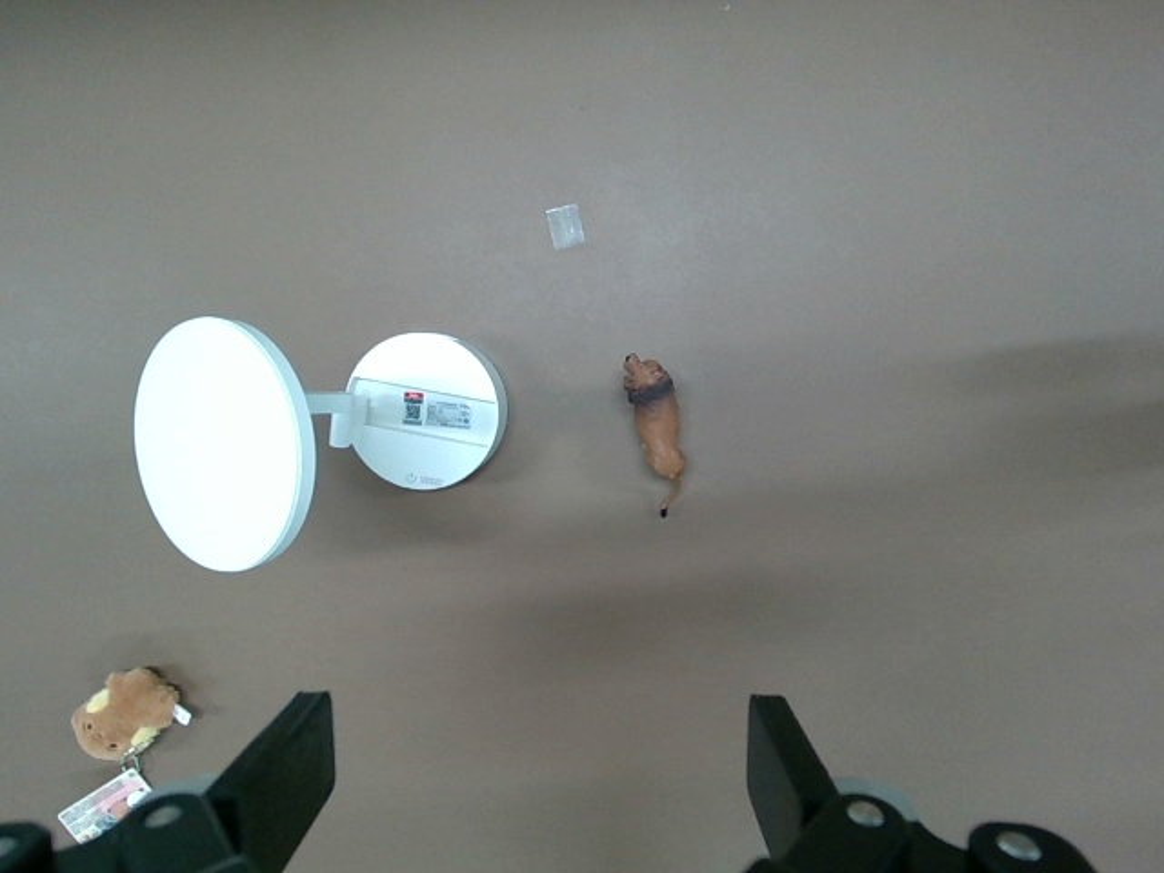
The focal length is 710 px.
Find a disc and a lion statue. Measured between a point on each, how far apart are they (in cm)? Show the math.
Disc: pixel (421, 410), depth ≈ 52.8 cm
Lion statue: pixel (653, 424), depth ≈ 50.1 cm
Gap in the image plane ≈ 17.2 cm
Depth gap = 52.8 - 50.1 = 2.7 cm
Straight-line distance = √(gap in the image plane² + depth gap²) = √(17.2² + 2.7²) = 17.4 cm
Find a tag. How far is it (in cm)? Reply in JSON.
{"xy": [104, 804], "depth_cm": 61.1}
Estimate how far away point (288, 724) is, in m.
0.133
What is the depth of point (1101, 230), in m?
0.507
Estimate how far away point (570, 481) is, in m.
0.558
